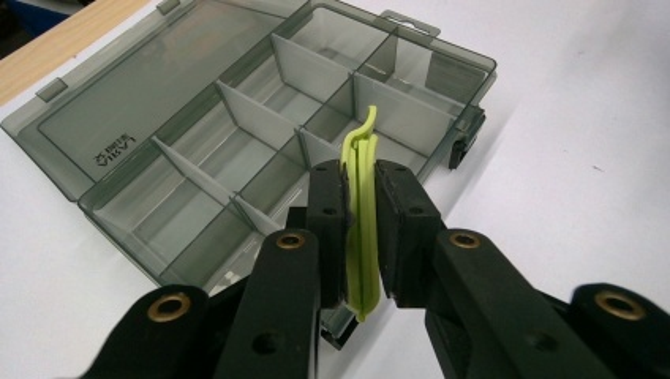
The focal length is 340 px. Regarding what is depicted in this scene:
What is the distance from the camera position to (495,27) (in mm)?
262

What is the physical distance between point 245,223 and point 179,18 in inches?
8.29

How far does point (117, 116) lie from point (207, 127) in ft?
0.23

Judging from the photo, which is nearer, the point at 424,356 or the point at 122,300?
the point at 424,356

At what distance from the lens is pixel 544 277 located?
0.17 metres

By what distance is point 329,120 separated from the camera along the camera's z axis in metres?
0.20

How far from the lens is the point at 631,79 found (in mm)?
229

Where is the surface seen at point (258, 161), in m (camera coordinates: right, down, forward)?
(-0.048, -0.018, 0.217)

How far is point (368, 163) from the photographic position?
0.10 m

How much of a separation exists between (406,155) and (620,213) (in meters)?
0.12

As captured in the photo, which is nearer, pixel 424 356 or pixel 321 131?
pixel 424 356

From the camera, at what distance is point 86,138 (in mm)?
232

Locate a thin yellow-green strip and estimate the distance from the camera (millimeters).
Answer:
[361,213], 94 millimeters

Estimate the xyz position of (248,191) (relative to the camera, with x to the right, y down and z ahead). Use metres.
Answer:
(-0.042, 0.001, 0.166)

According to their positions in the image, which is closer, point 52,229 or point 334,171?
point 334,171

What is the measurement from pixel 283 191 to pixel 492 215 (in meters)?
0.12

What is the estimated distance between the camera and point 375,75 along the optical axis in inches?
8.54

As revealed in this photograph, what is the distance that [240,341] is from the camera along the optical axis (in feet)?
0.16
